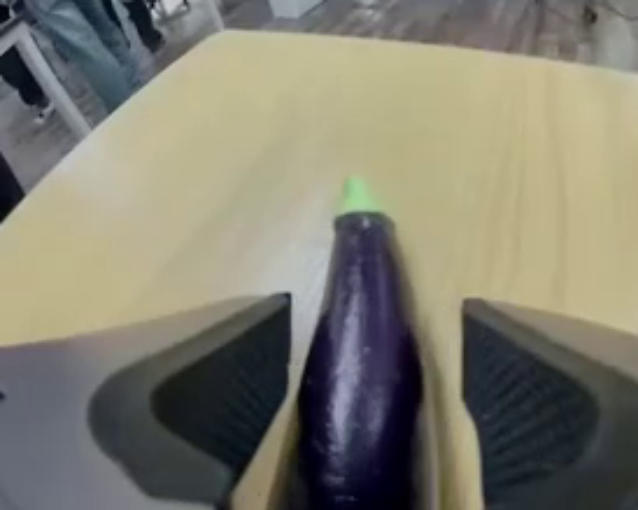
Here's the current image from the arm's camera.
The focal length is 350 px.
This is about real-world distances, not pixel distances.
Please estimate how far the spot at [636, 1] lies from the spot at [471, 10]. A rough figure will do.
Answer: 4 ft
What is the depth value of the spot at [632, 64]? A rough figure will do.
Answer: 3 ft
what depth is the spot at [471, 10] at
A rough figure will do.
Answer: 5 ft
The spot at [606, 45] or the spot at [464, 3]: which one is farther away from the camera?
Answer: the spot at [464, 3]
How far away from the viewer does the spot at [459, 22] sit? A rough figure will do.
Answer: 5 ft
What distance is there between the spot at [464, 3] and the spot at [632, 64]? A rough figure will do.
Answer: 4 ft
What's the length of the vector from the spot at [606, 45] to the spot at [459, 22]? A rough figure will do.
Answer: 3 ft
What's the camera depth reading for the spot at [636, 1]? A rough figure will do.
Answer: 4 ft
